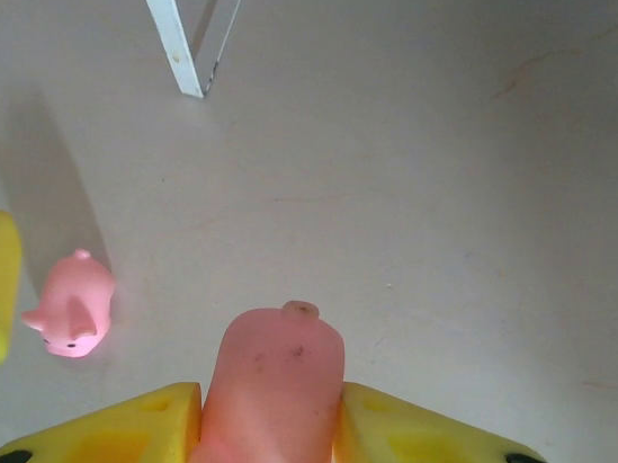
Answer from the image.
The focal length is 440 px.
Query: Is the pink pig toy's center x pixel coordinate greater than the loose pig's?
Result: yes
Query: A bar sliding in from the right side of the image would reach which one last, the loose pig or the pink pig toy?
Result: the loose pig
